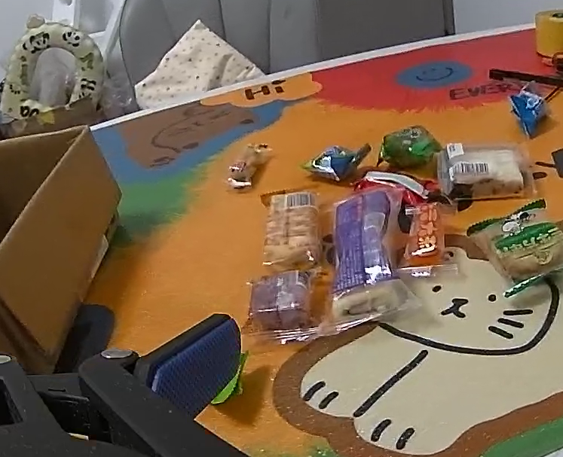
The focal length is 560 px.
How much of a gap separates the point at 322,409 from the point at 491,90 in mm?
439

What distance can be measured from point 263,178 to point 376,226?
18.4 cm

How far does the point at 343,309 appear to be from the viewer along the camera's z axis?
1.140ft

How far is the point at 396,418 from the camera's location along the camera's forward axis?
29.1 centimetres

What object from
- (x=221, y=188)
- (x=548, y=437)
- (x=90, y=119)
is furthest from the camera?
(x=90, y=119)

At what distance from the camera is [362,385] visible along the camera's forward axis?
12.41 inches

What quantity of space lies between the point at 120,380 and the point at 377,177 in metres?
0.39

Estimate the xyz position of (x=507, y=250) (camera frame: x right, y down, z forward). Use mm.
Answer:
(146, 16, 346)

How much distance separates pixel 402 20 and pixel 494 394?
2.12 metres

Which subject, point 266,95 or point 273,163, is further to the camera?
point 266,95

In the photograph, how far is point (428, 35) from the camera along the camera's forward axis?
7.204ft

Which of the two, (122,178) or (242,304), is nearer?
(242,304)

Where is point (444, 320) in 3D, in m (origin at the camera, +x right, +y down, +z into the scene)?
(0.100, 0.059, 0.340)

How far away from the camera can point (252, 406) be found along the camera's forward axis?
32.3cm

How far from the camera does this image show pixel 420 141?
46.8 cm

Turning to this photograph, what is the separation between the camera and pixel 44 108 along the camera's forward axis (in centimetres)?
186.2

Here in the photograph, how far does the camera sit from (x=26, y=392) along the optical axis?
0.267ft

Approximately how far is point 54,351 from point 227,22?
1063mm

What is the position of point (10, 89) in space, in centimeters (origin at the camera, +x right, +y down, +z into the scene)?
(-98.8, -45.9, 180.1)

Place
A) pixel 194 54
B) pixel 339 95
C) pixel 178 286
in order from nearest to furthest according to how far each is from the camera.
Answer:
pixel 178 286 → pixel 339 95 → pixel 194 54

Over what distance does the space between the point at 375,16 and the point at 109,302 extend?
199.4 cm

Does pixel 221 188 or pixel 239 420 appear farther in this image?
pixel 221 188

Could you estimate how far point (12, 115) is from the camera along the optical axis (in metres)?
1.85
